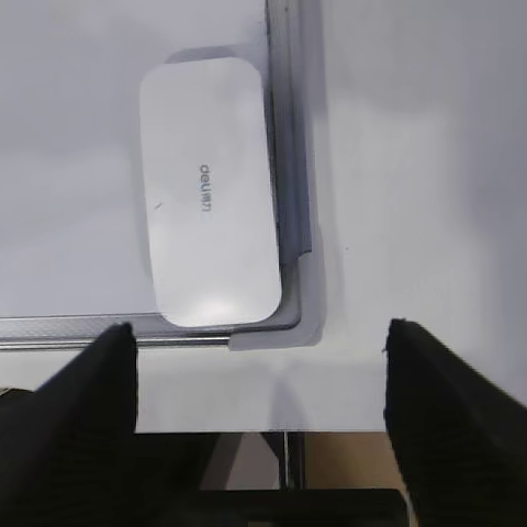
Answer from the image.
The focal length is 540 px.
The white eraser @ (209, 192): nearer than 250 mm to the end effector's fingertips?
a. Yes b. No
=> a
